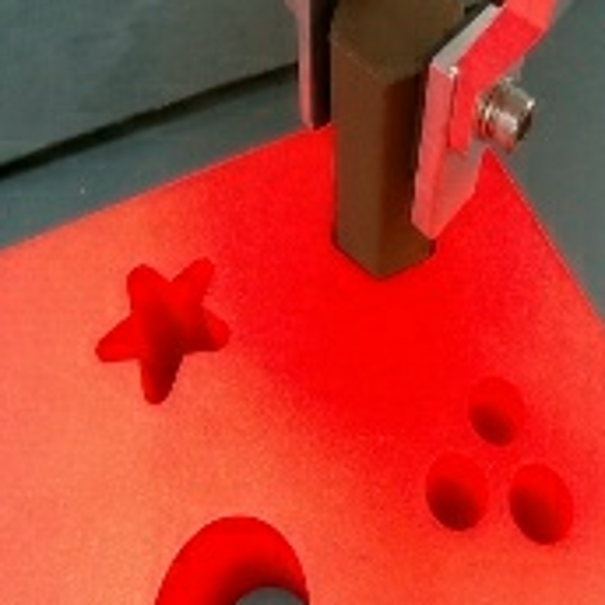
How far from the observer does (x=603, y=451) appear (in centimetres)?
13.1

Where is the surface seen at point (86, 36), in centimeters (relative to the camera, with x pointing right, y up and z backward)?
(-10.2, 9.5, -26.4)

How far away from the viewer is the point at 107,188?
10.33 inches

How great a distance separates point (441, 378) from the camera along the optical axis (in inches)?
5.72

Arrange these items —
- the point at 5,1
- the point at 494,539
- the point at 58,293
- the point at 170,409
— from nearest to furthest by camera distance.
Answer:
the point at 494,539 → the point at 170,409 → the point at 58,293 → the point at 5,1

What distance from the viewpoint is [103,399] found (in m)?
0.15

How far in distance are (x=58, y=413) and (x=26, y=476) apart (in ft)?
0.04

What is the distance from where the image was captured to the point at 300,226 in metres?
0.17

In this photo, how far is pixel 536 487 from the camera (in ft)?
0.44

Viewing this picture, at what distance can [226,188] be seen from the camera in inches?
7.28

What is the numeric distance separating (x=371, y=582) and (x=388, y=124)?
7.7 centimetres

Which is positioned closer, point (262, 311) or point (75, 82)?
point (262, 311)

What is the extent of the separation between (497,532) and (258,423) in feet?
0.20

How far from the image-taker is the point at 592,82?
26.1cm

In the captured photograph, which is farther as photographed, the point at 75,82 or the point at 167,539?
the point at 75,82

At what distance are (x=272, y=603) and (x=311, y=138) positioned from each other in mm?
112

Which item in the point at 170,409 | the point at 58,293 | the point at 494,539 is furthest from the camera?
the point at 58,293

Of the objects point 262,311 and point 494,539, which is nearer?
point 494,539

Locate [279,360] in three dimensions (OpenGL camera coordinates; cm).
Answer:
(-0.6, -1.2, -15.4)

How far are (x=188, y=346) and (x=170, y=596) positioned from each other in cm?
6.1

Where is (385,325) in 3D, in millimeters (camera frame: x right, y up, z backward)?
(23, -5, -155)

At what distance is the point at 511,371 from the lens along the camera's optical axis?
0.14 meters
